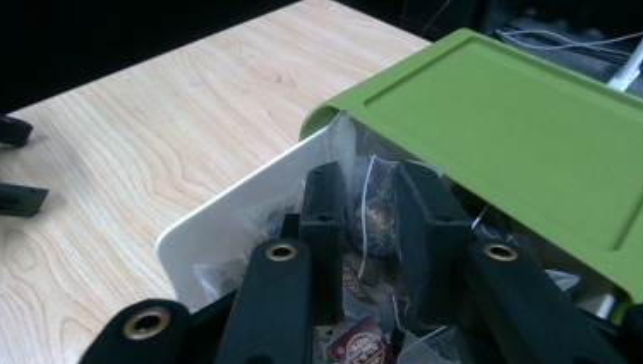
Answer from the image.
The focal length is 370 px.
closer to camera (point (388,339) vs the white box located at (227,222)) = point (388,339)
far object point (378,297) vs point (592,55) = point (592,55)
camera proximity point (455,81) vs point (330,335) = point (330,335)
point (172,59) camera distance (inches) = 17.6
depth of point (427,107) (inches) = 7.2
line length point (388,339) to the white box located at (227,222) (inches) = 3.3
point (427,107) → point (330,335) length (inches) = 4.5
